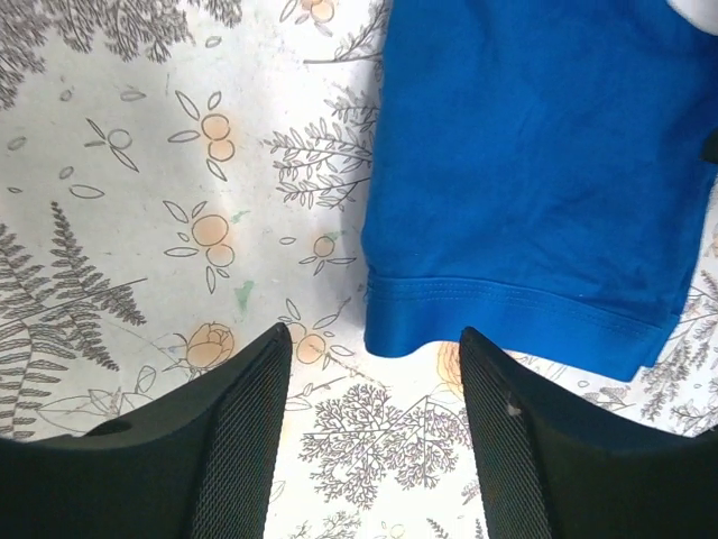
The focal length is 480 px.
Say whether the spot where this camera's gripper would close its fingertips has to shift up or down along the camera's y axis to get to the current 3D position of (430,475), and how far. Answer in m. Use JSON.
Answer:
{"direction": "down", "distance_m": 0.077}

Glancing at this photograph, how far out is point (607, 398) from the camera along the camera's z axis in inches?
9.83

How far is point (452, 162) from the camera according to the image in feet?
0.61

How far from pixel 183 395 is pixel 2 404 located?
0.386 feet

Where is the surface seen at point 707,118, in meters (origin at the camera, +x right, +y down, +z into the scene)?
(0.165, -0.071, 0.218)

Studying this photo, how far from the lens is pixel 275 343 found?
129 mm

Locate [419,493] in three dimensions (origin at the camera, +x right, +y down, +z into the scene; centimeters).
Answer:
(2.8, 10.5, 22.4)

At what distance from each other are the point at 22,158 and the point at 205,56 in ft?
0.22

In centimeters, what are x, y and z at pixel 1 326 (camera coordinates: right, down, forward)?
(-11.9, 1.9, 16.5)

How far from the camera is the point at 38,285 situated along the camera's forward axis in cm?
16.6

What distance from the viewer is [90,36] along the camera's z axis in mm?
159

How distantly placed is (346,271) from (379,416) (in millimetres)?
67

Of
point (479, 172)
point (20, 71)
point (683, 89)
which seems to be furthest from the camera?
point (683, 89)

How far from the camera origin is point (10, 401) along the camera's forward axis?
0.17 meters

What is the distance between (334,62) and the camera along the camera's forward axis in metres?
0.18

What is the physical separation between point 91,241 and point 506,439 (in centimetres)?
14.8

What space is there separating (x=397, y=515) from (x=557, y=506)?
17.5 cm

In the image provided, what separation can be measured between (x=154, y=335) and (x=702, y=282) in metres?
0.28

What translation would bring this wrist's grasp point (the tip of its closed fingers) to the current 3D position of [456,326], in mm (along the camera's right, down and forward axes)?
(34, 3, 47)

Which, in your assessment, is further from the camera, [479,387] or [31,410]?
[31,410]

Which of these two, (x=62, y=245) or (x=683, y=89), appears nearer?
(x=62, y=245)

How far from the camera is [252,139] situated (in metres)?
0.18

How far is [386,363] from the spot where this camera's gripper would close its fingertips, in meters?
0.06

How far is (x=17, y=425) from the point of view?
171 millimetres

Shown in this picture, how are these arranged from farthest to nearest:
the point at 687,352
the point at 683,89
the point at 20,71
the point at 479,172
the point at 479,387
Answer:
the point at 687,352, the point at 683,89, the point at 479,172, the point at 20,71, the point at 479,387

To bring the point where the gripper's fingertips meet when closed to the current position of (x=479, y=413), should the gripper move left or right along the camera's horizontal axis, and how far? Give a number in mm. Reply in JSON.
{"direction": "right", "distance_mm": 24}

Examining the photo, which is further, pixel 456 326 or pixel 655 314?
pixel 655 314
